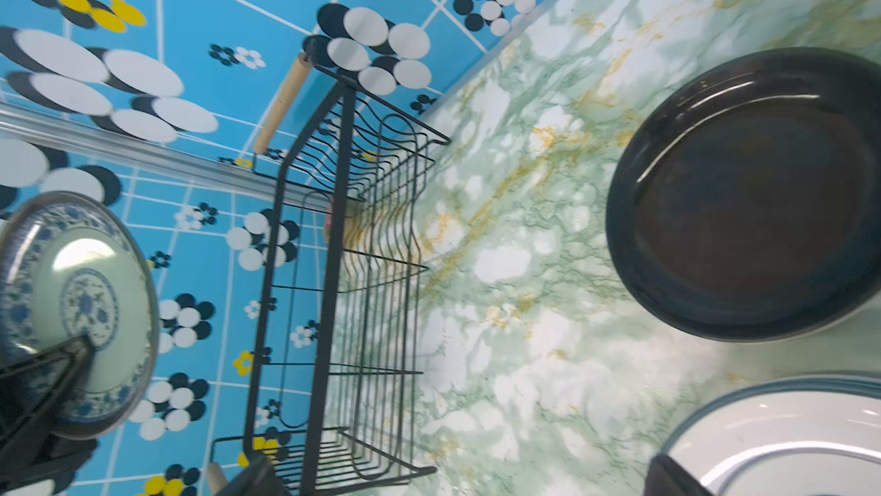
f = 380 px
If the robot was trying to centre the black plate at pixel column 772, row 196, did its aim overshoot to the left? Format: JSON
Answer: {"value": "yes"}
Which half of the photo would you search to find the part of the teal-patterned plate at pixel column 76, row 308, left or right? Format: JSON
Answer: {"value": "left"}
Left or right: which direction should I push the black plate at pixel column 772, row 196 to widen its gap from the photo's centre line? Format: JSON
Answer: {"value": "right"}
